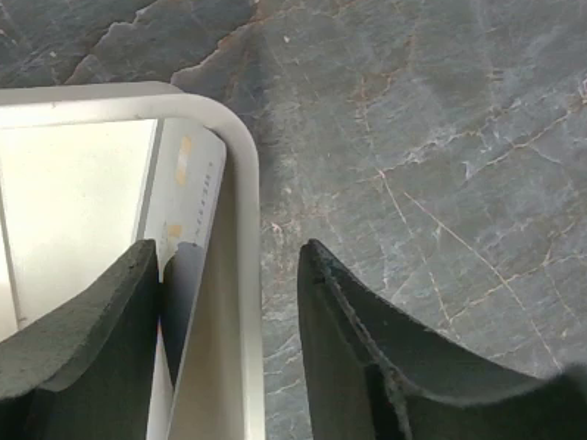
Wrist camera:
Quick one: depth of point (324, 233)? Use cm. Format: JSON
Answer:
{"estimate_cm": 20.7}
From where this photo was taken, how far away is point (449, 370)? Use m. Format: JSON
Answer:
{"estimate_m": 0.078}
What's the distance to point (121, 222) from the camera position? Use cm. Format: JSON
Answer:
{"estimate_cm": 18.7}
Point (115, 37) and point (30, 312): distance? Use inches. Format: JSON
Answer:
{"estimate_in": 3.5}
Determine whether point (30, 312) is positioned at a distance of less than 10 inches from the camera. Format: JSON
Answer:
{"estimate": true}
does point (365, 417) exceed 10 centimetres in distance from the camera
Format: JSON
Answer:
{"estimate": false}
